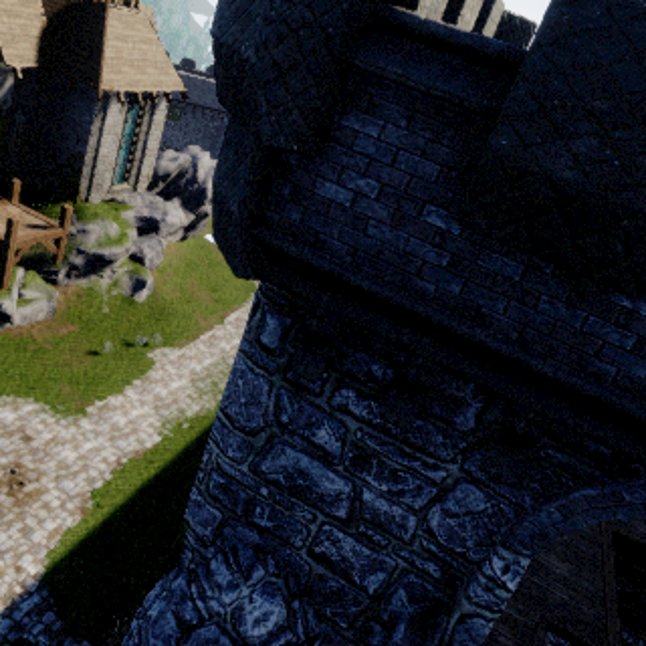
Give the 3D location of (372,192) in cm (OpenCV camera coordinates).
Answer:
(40, -110, 532)

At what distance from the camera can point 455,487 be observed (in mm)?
6477

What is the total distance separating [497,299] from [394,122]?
1.64 m

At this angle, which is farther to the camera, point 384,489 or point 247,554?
point 247,554

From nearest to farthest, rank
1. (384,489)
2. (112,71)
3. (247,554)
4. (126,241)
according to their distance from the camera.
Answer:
1. (384,489)
2. (247,554)
3. (112,71)
4. (126,241)

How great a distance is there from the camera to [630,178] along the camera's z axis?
4.17m

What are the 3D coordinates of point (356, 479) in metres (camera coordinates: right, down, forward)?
(0.32, 1.58, 6.85)

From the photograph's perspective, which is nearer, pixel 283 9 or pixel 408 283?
pixel 283 9

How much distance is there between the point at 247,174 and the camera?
5475mm

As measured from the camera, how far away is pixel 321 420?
267 inches

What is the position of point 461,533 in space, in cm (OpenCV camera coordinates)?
(134, 203, 661)

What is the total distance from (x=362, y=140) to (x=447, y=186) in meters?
0.79

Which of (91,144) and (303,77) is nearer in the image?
(303,77)

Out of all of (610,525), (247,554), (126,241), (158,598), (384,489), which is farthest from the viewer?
(126,241)

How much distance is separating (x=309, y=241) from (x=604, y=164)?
244cm

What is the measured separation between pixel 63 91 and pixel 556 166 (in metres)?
29.3

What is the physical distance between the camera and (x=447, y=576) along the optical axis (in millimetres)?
6825

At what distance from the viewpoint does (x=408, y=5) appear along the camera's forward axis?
16.2 feet

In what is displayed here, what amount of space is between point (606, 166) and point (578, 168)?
167mm

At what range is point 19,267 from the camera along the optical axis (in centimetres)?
2711

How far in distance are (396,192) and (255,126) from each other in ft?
4.16

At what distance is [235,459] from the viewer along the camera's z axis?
7331 millimetres

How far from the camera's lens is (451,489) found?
650 centimetres
